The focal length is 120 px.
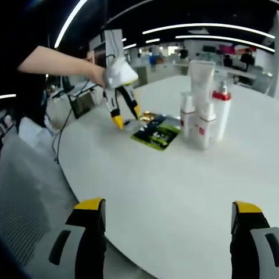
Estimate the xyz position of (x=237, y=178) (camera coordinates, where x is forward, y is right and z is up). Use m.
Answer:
(0.175, 0.186, -0.076)

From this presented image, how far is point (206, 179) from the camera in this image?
0.20m

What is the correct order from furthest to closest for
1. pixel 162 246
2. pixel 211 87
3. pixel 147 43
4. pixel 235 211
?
pixel 147 43, pixel 211 87, pixel 162 246, pixel 235 211

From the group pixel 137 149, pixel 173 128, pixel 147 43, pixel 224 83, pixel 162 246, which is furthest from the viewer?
pixel 147 43

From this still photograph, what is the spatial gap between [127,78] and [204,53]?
4068 millimetres

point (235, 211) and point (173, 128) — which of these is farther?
point (173, 128)

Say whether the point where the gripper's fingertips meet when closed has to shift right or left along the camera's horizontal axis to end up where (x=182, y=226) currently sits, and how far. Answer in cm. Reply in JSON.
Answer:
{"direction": "right", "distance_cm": 2.4}

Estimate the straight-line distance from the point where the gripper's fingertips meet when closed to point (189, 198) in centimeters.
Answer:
8.3

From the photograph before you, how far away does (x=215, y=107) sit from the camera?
21.1cm

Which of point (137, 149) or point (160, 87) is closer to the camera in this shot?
point (137, 149)

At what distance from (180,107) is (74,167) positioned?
0.42 meters

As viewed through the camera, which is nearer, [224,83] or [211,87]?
[224,83]

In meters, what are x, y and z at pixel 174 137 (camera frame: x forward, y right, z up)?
(0.307, 0.089, 0.004)

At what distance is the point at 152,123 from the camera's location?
0.39 m

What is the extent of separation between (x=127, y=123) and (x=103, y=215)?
35.2 cm

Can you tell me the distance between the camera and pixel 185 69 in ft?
7.53

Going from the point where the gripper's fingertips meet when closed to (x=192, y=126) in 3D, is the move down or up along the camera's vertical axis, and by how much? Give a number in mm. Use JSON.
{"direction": "up", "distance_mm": 91}

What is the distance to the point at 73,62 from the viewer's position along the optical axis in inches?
10.98

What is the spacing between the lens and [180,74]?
2366mm

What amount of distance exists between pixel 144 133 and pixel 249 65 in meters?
3.97

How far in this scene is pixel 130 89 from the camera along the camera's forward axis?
14.03 inches

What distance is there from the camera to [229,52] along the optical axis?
7.461 ft

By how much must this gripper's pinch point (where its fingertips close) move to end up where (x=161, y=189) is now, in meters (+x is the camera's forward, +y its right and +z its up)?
(0.086, 0.002, -0.028)

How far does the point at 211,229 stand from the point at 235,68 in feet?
11.30

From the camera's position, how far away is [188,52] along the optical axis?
303.0 centimetres

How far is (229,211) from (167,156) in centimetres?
17.5

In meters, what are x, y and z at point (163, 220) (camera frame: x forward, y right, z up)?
(0.160, 0.032, -0.127)
